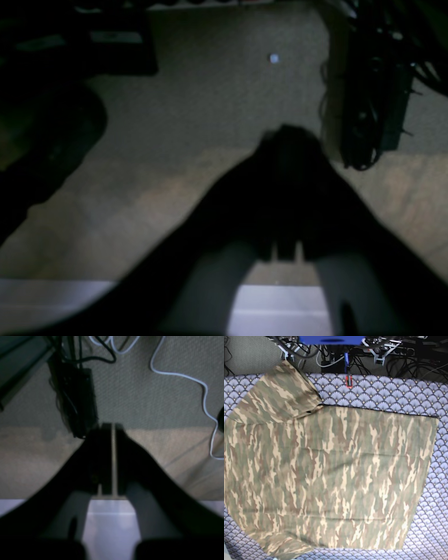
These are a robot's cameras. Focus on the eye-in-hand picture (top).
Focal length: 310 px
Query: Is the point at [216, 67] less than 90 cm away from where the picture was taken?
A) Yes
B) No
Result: A
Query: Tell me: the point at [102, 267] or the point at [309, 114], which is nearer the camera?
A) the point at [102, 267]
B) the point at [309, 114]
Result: B
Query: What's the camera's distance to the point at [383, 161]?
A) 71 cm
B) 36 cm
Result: A
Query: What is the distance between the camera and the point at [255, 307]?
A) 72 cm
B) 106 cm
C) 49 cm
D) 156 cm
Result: B
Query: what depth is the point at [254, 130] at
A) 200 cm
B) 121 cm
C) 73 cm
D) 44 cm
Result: C
